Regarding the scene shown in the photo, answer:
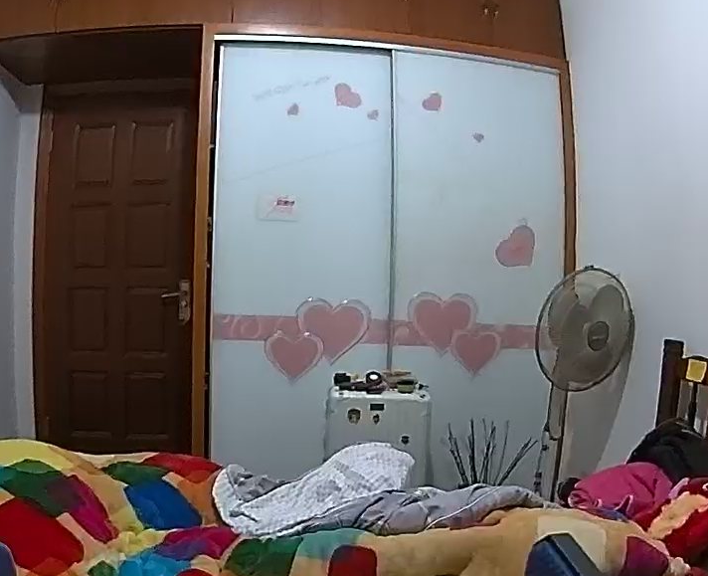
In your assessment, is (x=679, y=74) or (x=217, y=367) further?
(x=217, y=367)

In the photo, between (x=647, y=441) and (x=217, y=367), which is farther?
(x=217, y=367)

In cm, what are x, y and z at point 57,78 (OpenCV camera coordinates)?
(-146.0, -111.8, 273.1)

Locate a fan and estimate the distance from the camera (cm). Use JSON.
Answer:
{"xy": [584, 332], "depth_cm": 197.3}

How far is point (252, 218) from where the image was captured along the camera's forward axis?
2362 millimetres

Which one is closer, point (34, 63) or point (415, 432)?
point (415, 432)

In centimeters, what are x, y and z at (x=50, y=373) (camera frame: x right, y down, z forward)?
(-152.7, 40.8, 279.6)

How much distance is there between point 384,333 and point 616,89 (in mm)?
1360

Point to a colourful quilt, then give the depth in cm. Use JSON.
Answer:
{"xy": [171, 541], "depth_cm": 100.7}

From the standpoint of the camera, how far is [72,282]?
281.9 centimetres

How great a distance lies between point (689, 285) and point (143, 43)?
231.6cm

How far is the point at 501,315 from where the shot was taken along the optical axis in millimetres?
2487

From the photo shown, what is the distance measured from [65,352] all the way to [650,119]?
2802 mm

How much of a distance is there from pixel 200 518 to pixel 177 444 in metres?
1.82

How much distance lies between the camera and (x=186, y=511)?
1.15m

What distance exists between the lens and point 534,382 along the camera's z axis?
8.181 ft

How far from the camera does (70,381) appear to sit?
2.81 m

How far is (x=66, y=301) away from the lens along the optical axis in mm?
2813

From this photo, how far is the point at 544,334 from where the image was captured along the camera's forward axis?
1.97 metres
